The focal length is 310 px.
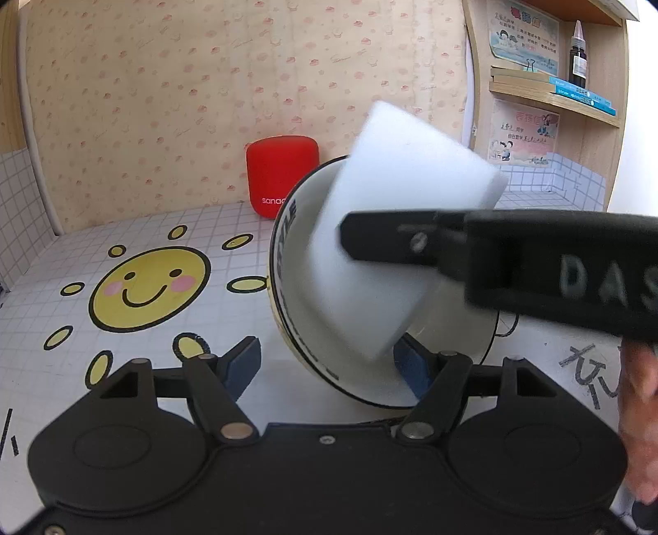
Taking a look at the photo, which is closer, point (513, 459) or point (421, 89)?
point (513, 459)

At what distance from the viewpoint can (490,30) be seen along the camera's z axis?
0.784ft

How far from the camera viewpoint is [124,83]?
0.236 metres

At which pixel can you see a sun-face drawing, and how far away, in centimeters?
(148, 288), 21.6 centimeters

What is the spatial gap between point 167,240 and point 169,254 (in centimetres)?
3.3

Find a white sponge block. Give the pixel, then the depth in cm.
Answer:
[403,198], 10.1 cm

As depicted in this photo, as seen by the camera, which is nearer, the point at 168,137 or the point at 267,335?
the point at 267,335

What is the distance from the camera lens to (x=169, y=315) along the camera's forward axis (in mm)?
192

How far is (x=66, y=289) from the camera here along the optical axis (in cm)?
21.3

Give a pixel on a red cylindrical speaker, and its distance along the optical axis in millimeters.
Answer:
[282, 173], 276 millimeters

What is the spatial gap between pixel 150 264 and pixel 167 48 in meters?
0.229

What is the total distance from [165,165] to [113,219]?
11.0 cm

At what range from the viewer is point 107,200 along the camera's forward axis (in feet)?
1.027

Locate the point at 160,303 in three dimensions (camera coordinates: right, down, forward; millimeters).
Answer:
(-123, 24, 202)

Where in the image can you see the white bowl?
(450, 327)

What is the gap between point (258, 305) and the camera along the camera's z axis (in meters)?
0.200

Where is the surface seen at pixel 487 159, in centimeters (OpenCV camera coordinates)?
(20.8, -14.3, 34.1)

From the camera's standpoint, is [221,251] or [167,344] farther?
[221,251]

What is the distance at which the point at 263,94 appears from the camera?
28.4cm

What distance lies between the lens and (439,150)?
0.093 metres

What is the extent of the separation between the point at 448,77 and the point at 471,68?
3.6 centimetres
